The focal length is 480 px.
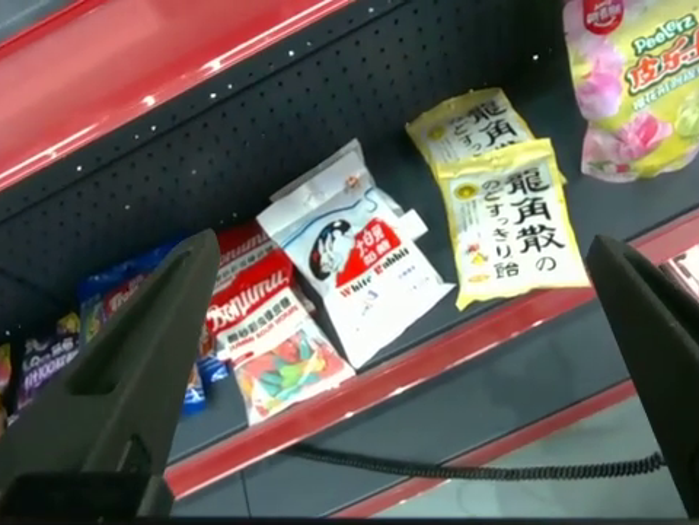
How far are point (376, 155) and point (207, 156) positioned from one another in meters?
0.216

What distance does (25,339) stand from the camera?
69.3cm

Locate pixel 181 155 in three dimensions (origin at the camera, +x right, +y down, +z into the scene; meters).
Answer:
(-0.199, -0.126, 0.583)

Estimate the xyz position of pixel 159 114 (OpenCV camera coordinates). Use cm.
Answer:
(-20.8, -16.2, 54.2)

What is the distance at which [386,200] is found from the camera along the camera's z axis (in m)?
0.593

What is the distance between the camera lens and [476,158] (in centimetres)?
57.5

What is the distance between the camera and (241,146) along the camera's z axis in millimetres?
598

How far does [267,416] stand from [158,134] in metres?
0.337

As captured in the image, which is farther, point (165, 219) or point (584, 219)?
point (165, 219)

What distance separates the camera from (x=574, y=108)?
1.929 ft

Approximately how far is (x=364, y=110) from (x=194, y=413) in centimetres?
41.6

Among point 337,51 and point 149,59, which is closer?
point 149,59

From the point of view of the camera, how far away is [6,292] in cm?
65.4

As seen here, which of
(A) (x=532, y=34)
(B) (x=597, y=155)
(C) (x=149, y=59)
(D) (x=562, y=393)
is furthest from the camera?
(D) (x=562, y=393)

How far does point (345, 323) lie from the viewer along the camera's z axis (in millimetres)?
523

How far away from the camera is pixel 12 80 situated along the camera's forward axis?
17.6 centimetres

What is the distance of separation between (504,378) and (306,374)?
0.469 metres

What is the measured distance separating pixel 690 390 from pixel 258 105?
548 mm

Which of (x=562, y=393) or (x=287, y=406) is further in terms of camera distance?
(x=562, y=393)

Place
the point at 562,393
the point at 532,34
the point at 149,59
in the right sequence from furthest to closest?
the point at 562,393
the point at 532,34
the point at 149,59

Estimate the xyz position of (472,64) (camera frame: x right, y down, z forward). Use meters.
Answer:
(0.157, -0.250, 0.610)

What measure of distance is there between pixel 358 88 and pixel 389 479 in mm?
638

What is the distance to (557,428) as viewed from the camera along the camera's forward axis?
2.703 feet
